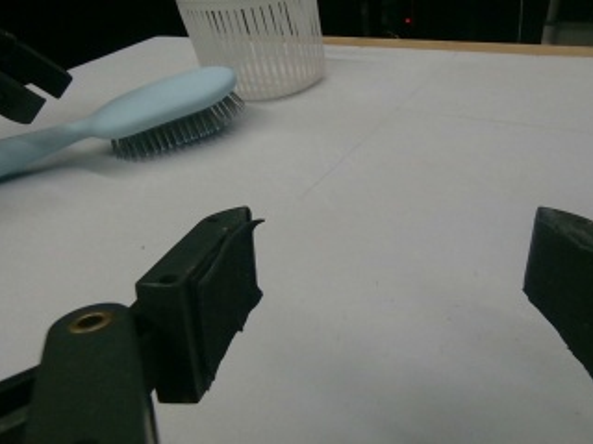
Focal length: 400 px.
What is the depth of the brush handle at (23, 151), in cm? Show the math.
Actual size: about 2.2 cm
Edges: (17, 136), (28, 163)
Apparent size = sqrt((28 - 17)^2 + (163 - 136)^2) = 29 px
Depth = focal length * actual size / apparent size = 400 * 2.2 / 29 = 30.3 cm
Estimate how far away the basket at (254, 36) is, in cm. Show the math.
Actual size: about 11.6 cm
Edges: (195, 49), (323, 49)
Apparent size = 323 - 195 = 128 px
Depth = focal length * actual size / apparent size = 400 * 11.6 / 128 = 36.2 cm
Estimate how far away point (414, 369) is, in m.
0.150
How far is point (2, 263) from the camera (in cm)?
23.0
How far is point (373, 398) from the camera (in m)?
0.143
